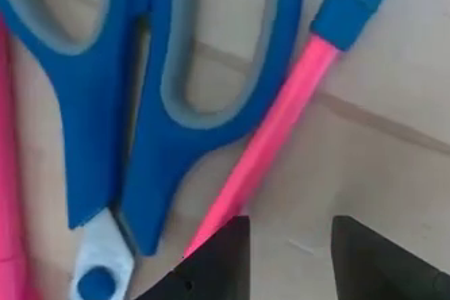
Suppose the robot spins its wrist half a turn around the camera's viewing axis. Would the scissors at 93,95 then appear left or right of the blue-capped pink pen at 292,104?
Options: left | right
right
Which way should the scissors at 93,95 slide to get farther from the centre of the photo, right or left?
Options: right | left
left
